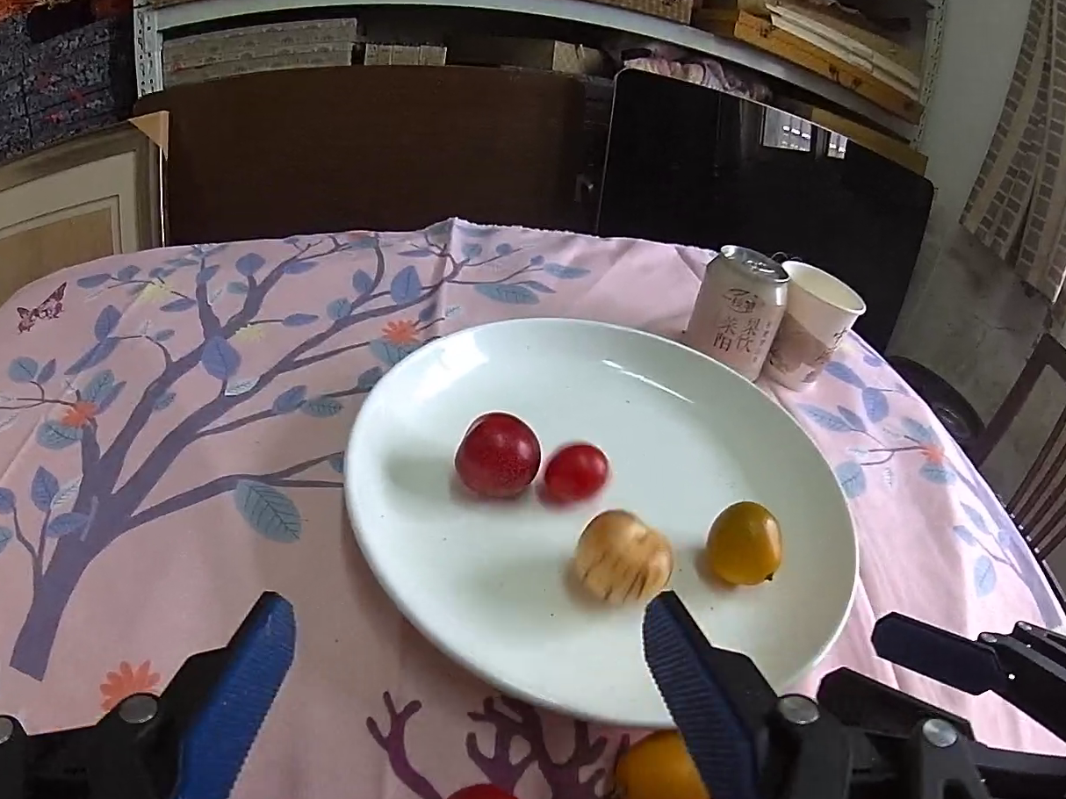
From the image, the width of the small red tomato located at [575, 472] is estimated at 3.2 centimeters.
The camera is separated from the dark red plum located at [498, 455] by 23.7 centimeters.
The distance of the small red tomato located at [575, 472] from the pink patterned tablecloth located at [37, 543] is about 28.0 centimeters.
Out of the tan fruit located at [621, 557] and the paper cup located at [818, 327], the one further from the camera is the paper cup.
In the real scene, the paper cup located at [818, 327] and the white plate located at [441, 376] are separated by 27.0 centimeters, point to point.
